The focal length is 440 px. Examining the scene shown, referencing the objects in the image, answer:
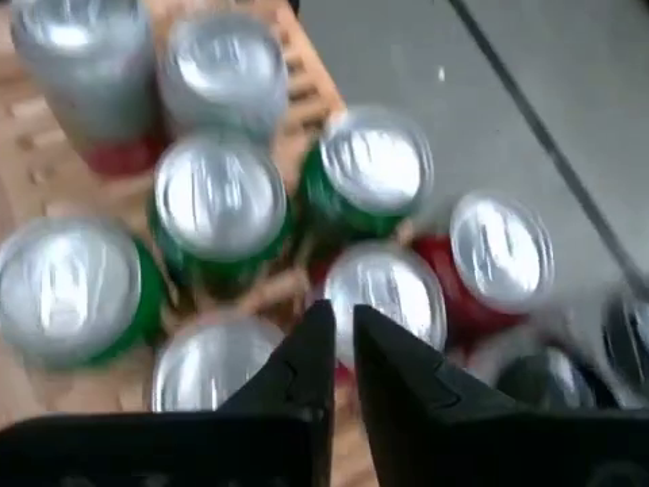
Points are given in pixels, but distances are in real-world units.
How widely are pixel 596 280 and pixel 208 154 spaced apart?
177.2 cm

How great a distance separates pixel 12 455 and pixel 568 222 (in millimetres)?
1884

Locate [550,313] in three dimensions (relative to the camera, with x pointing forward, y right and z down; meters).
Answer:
(0.195, 0.100, 0.031)

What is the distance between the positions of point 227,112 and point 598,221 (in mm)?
1859

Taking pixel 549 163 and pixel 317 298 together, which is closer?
pixel 317 298

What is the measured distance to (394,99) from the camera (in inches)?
65.15

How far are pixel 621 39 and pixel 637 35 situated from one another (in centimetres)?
11.4

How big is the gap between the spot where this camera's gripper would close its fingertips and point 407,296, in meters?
0.085

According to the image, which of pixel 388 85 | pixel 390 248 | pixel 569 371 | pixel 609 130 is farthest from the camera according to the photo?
pixel 609 130

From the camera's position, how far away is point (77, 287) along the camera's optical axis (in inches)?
6.26

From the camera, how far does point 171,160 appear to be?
181 millimetres

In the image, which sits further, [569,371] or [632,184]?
[632,184]

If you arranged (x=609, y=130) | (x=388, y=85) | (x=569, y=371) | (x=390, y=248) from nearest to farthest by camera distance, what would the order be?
(x=569, y=371)
(x=390, y=248)
(x=388, y=85)
(x=609, y=130)

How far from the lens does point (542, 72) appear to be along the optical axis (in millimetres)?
1891

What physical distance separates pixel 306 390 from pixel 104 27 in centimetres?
20.4

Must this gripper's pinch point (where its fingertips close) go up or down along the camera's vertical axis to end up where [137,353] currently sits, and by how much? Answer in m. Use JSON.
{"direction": "down", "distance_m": 0.028}

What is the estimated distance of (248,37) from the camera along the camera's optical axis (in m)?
0.214

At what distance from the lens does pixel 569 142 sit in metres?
1.798

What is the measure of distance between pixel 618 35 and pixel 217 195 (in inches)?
101.26

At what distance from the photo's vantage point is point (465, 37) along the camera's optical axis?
1851 millimetres

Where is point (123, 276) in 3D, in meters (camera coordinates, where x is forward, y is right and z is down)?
(0.165, -0.077, 0.013)

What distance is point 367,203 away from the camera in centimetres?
19.9

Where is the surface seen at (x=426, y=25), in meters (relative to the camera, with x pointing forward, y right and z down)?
(1.821, 0.422, -0.907)

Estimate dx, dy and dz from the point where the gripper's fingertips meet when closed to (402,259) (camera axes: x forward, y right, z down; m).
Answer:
(0.085, 0.026, -0.011)

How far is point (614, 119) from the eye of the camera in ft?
6.243

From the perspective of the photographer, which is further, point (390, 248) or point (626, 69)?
point (626, 69)

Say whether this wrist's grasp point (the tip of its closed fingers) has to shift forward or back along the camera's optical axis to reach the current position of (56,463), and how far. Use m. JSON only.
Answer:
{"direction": "back", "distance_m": 0.075}
